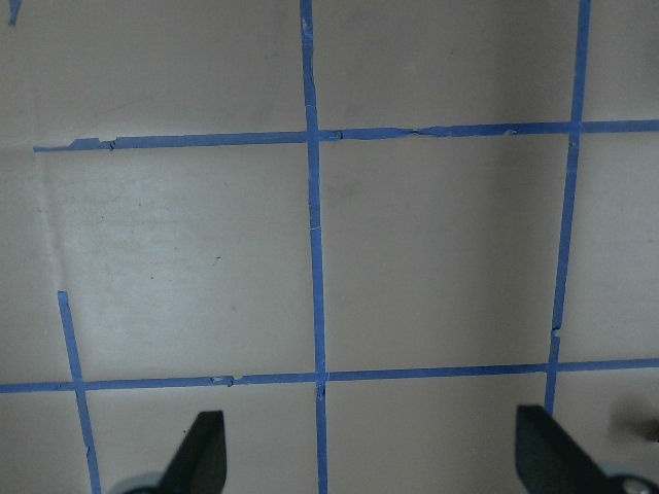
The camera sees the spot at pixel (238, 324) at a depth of 47 centimetres.
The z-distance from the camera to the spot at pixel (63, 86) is 42 centimetres.
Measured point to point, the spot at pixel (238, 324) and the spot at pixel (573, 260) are 33 centimetres apart.
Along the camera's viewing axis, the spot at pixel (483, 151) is 44 centimetres out.
